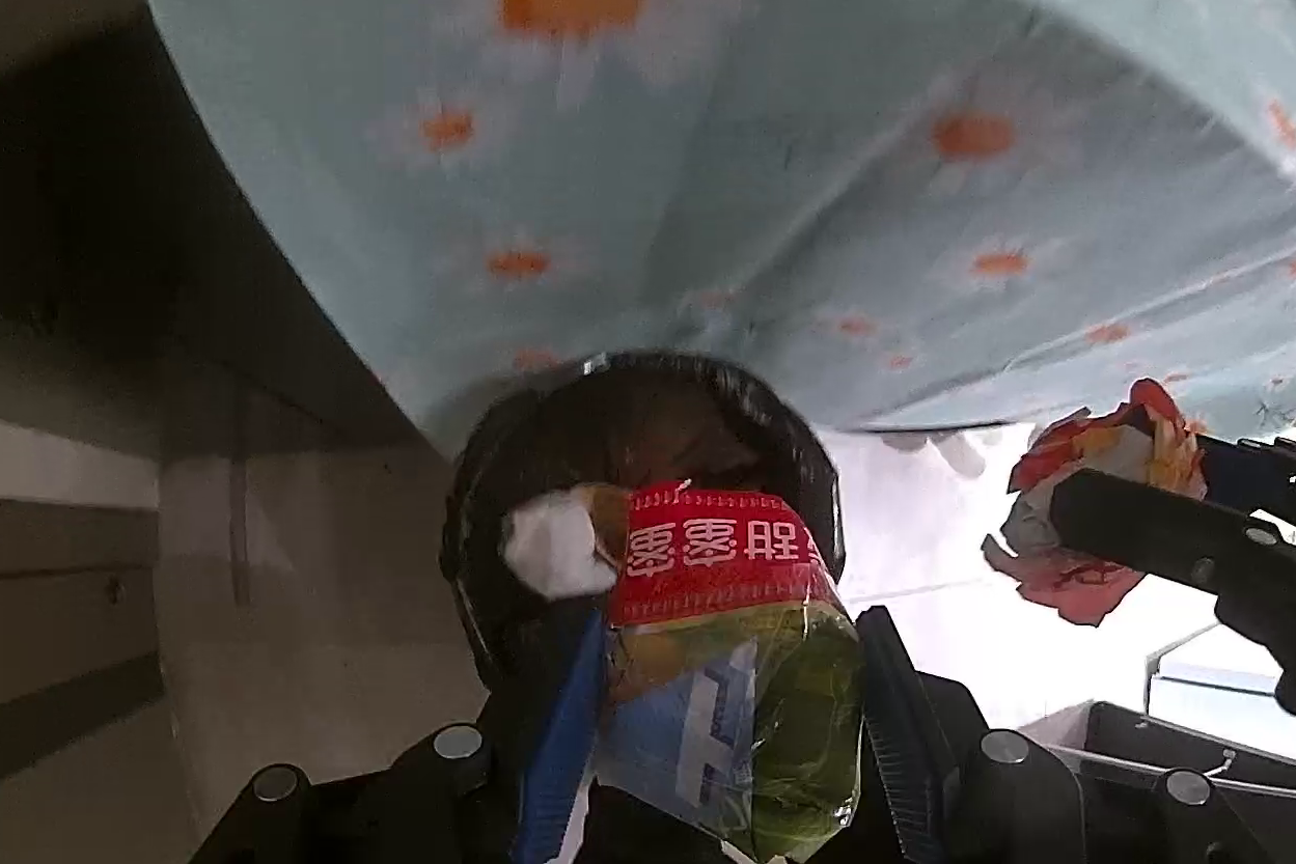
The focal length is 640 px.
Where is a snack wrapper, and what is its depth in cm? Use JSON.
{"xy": [731, 724], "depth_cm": 10.0}
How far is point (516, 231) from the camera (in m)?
0.18
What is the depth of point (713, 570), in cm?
11.2
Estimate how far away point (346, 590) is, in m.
0.76
